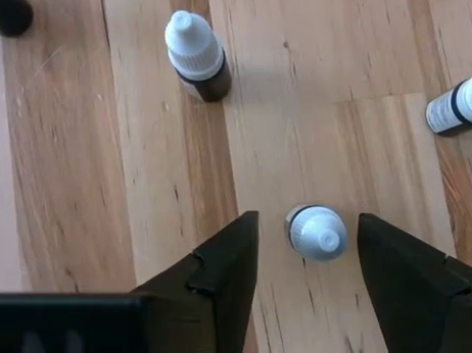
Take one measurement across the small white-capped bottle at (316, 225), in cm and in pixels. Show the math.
True span ≈ 1.7 cm
Edge pixels: (314, 206), (321, 261)
Apparent span = √((321 - 314)² + (261 - 206)²) = 55 px
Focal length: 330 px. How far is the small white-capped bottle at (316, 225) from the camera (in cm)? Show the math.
Depth = focal length × true span / apparent span = 330 × 1.7 / 55 = 10.2 cm
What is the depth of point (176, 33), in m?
0.10
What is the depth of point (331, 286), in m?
0.14
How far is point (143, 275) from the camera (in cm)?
13.5
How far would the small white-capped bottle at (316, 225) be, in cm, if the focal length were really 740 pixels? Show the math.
Depth = focal length × true span / apparent span = 740 × 1.7 / 55 = 22.9 cm
